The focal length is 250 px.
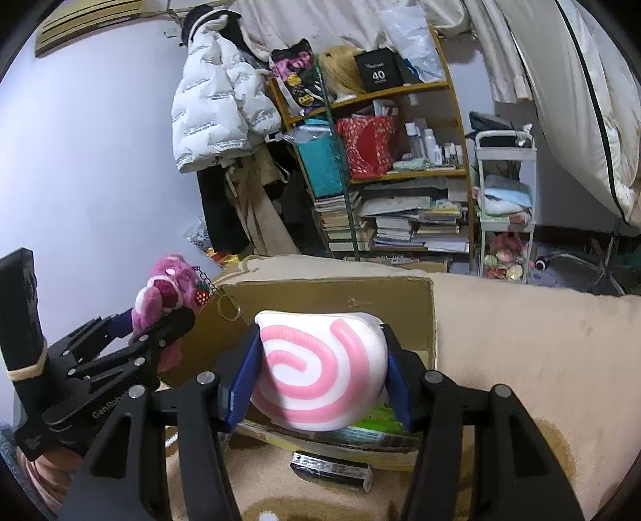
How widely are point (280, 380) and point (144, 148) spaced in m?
1.361

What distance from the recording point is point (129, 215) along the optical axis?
92.6cm

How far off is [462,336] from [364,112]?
84.5cm

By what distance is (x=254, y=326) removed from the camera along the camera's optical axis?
10.9cm

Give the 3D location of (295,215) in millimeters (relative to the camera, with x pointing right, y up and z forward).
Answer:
(-122, 261, 1255)

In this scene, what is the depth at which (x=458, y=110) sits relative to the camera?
58.5cm

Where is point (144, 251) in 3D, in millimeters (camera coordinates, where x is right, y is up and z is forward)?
(-871, 75, 1012)

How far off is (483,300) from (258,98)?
0.993 meters

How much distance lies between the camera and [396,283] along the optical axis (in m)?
0.210

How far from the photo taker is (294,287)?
0.253 m

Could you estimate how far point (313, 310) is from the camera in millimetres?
264

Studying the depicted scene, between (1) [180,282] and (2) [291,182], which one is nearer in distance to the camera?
(1) [180,282]

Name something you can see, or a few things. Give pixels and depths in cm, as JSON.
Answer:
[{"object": "pink swirl", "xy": [316, 348], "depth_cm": 9.6}, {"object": "open cardboard box", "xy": [321, 296], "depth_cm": 24.8}, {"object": "beige patterned blanket", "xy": [521, 340], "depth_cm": 20.9}, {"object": "green packet", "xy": [380, 416], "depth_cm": 14.1}]

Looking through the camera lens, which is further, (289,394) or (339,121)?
(339,121)

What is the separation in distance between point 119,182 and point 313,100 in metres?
0.983

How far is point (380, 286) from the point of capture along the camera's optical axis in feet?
0.717

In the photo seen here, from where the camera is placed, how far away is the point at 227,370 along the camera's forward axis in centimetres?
8.0

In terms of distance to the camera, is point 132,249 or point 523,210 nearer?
point 523,210
